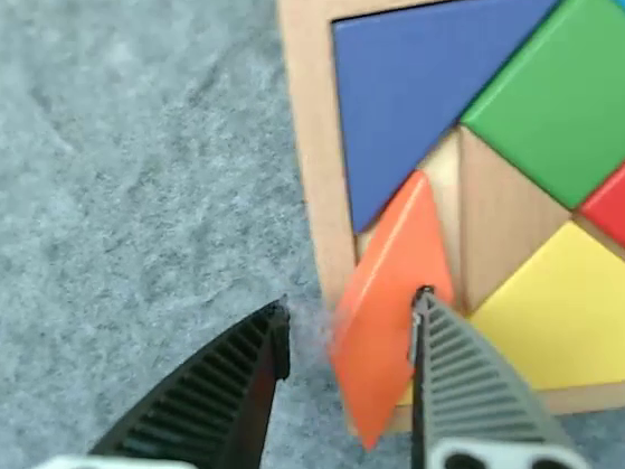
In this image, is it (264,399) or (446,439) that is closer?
(446,439)

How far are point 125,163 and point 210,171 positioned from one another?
0.020m

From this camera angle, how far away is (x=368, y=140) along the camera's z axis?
11.4 centimetres

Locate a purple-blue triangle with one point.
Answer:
(419, 77)

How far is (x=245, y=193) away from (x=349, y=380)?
0.056 meters

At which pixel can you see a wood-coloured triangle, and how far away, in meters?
[507, 221], 0.119 meters

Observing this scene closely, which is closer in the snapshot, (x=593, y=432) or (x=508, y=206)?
(x=508, y=206)

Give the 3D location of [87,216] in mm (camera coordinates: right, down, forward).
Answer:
(-56, -4, 126)

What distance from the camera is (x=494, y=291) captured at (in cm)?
12.5

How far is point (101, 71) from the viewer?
11.3cm

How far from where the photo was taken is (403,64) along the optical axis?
10.7cm

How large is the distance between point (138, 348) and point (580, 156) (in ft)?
0.398

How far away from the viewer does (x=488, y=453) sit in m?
0.074

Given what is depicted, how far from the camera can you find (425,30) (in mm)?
104

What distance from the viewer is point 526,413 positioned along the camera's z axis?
0.276 ft

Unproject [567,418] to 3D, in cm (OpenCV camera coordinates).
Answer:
(7.4, 5.4, 14.7)

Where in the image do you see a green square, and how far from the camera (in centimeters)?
(574, 93), 10.5 centimeters

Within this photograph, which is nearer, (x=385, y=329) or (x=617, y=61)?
(x=617, y=61)

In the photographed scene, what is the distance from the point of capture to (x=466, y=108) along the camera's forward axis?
11.1 centimetres
